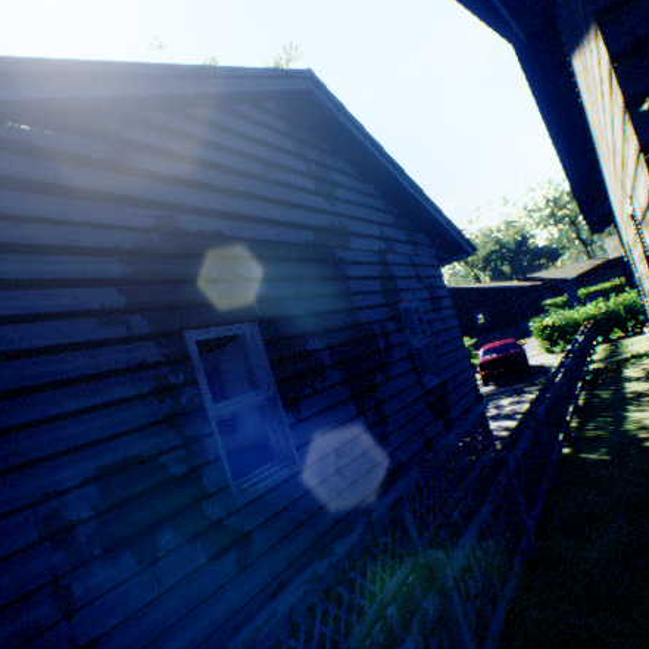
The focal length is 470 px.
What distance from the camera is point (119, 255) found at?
3.74 m

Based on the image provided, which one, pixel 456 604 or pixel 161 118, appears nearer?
pixel 456 604

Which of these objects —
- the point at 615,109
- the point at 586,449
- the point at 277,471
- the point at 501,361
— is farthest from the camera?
the point at 501,361

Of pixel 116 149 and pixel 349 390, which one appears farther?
pixel 349 390

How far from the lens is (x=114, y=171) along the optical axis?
397 cm

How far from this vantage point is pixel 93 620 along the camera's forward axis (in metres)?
2.68

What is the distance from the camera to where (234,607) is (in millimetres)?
3583

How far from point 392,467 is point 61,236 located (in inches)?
195

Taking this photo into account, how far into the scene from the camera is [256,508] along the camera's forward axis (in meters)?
4.12

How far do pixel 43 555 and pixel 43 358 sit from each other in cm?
123

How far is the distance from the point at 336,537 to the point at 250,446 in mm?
9630

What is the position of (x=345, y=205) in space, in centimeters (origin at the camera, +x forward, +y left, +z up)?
(777, -29, 188)

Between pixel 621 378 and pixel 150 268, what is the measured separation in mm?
14662

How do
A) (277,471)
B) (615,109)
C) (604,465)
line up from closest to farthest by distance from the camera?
(615,109) → (277,471) → (604,465)

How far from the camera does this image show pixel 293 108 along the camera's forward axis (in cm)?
704

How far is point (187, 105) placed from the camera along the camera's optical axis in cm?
496

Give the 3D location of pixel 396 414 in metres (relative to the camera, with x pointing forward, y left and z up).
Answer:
(7.06, -1.04, -1.35)

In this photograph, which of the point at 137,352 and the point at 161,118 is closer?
the point at 137,352

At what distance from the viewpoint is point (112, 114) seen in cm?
412

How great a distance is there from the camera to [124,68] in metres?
3.58

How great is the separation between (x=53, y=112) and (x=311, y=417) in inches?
145

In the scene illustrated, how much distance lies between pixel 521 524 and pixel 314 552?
104 inches

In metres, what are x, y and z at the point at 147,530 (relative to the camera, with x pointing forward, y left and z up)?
(3.17, 1.27, -1.48)
